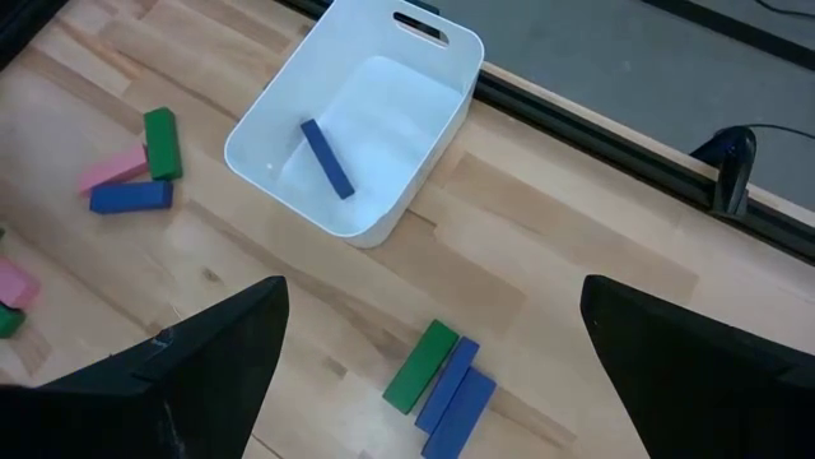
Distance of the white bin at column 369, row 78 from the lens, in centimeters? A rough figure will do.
41
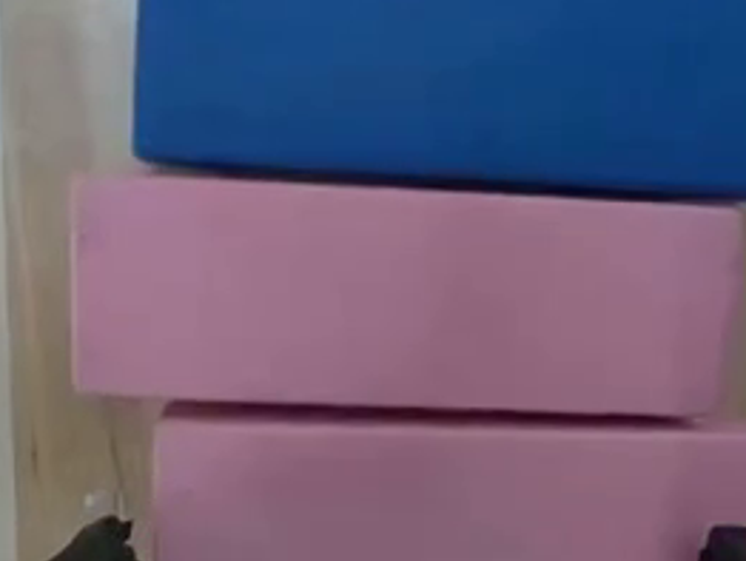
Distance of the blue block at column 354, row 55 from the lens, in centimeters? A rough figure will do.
10
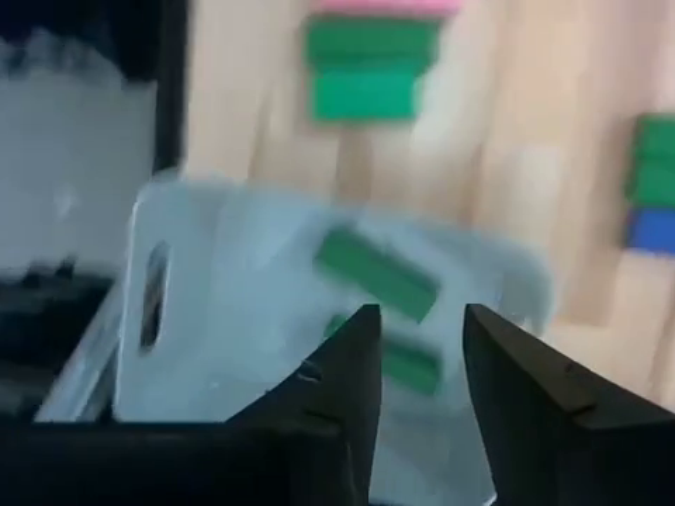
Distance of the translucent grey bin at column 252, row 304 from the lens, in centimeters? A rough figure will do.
29
